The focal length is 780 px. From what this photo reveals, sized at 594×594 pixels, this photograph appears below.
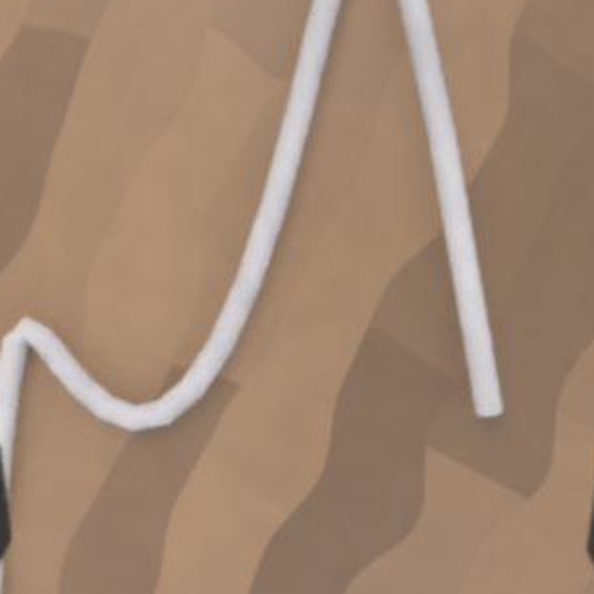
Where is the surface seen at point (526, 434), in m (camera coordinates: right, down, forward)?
(0.046, 0.027, 0.158)

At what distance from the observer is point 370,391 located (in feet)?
0.527

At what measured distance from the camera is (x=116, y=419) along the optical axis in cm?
16.2

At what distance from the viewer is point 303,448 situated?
6.44 inches

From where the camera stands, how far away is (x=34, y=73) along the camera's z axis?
0.160 m

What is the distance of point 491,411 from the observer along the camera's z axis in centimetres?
15.4

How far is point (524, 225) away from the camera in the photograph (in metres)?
0.154

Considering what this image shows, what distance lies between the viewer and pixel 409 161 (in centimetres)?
15.5

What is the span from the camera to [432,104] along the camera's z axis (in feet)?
0.485

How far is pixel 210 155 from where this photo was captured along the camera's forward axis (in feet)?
0.520
